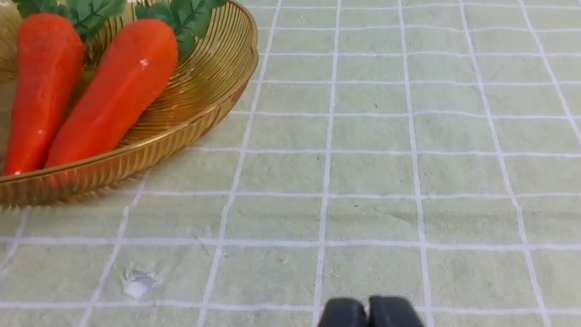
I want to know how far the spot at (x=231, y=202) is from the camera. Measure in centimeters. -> 37.3 centimeters.
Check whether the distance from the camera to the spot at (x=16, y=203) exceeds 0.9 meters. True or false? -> false
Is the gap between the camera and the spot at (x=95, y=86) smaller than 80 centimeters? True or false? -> true
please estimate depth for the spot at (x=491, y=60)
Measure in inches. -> 19.2 inches or so.
